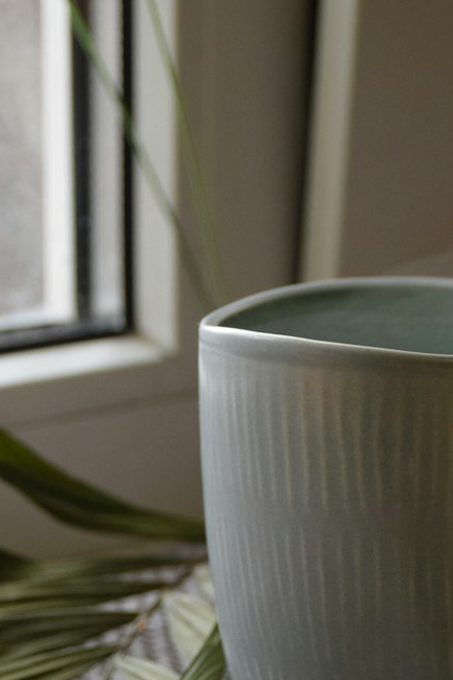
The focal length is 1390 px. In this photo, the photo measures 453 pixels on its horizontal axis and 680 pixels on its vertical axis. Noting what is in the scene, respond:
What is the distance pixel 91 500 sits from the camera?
1.72ft

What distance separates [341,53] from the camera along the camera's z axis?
60 centimetres

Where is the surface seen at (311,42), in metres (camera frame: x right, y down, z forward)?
(0.04, -0.13, 0.63)

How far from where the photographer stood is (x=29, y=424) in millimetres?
579

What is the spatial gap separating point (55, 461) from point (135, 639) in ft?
0.37

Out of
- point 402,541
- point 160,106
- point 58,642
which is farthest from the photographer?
point 160,106

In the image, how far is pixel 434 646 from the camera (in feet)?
1.11

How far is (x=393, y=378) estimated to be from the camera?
0.33 m

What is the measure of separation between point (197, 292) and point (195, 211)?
1.4 inches

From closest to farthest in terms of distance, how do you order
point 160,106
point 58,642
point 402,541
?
point 402,541 → point 58,642 → point 160,106

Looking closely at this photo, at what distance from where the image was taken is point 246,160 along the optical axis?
0.62 metres

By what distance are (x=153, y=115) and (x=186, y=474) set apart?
159 mm

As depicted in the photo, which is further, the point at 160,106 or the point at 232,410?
the point at 160,106

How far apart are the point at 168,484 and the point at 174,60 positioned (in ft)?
0.61

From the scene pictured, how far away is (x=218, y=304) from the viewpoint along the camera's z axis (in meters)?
0.61

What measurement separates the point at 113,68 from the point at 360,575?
1.06 ft

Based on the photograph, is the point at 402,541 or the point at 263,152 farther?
the point at 263,152

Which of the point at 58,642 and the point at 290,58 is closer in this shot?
the point at 58,642

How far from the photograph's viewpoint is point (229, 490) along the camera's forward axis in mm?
363

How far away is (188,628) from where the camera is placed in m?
0.49

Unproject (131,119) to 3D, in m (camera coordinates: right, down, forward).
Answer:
(-0.04, -0.09, 0.60)

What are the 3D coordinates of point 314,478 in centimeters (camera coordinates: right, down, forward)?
(2, 3, 34)

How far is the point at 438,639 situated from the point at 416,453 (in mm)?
48
